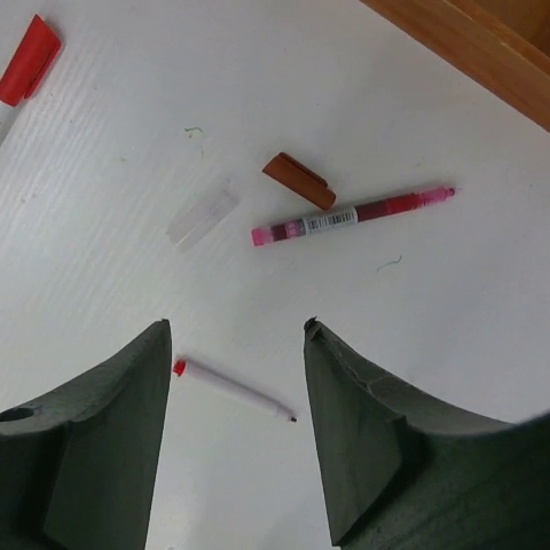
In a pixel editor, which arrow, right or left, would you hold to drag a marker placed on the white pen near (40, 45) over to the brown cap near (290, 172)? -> Right
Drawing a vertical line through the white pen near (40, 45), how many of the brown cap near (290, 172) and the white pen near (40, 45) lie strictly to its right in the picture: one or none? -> One
